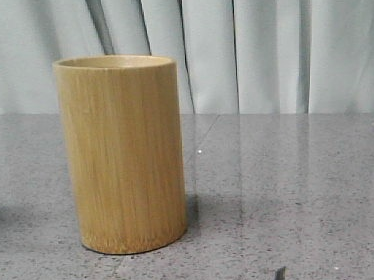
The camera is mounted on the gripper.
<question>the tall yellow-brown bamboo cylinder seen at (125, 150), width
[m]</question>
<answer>0.078 m, roughly.</answer>
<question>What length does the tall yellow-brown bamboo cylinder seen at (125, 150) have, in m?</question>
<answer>close to 0.151 m</answer>
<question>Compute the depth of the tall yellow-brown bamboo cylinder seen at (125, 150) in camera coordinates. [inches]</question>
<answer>It's 12.8 in away.</answer>
